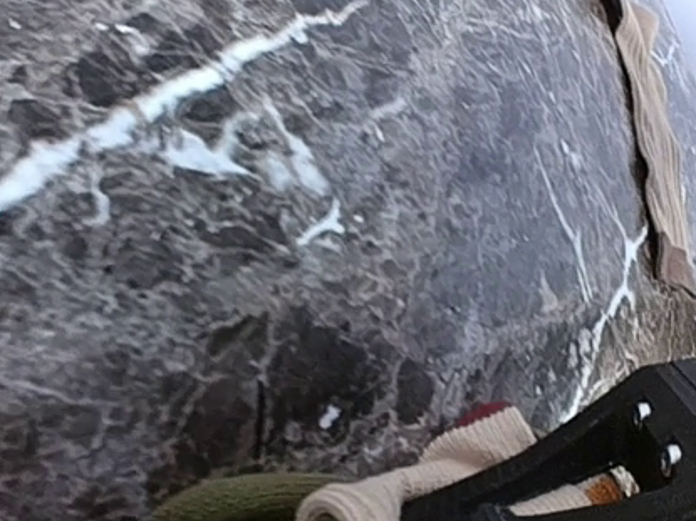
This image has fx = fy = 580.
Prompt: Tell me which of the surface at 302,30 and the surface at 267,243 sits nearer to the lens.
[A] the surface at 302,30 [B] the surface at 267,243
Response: [B] the surface at 267,243

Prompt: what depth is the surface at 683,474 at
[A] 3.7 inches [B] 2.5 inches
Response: [A] 3.7 inches

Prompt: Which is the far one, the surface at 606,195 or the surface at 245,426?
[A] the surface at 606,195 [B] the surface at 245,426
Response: [A] the surface at 606,195

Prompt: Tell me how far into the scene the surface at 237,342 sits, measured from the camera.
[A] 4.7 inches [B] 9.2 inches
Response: [A] 4.7 inches

